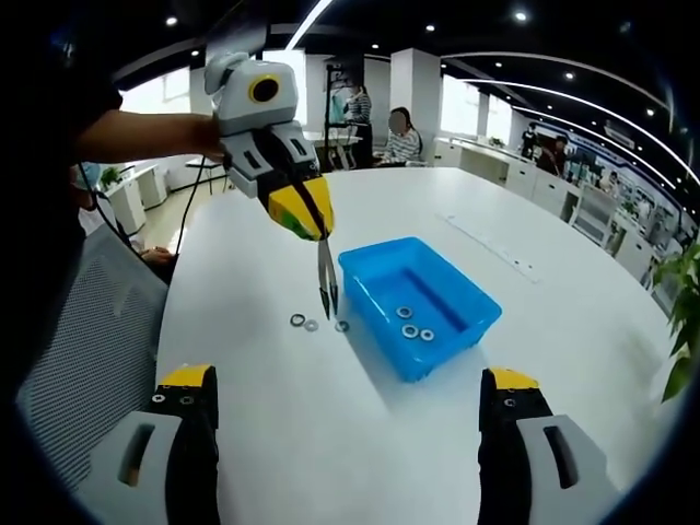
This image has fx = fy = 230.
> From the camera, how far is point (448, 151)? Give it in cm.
281
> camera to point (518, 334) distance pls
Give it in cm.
24
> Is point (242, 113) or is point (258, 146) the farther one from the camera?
point (258, 146)
